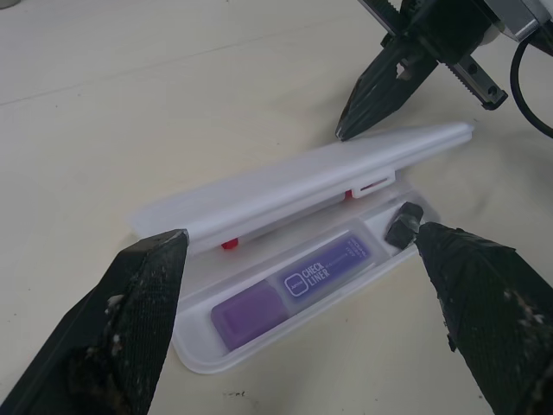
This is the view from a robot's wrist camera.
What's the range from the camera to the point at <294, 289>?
7.8 in
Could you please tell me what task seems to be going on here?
Opening or closing a pencil case
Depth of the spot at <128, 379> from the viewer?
2.4 in
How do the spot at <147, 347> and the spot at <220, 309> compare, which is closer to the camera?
The spot at <147, 347>
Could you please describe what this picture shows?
A translucent white plastic case lies partly open on a pale surface with a purple marker inside, while dark gripper fingers frame the view and another dark gripper touches the lid from above.
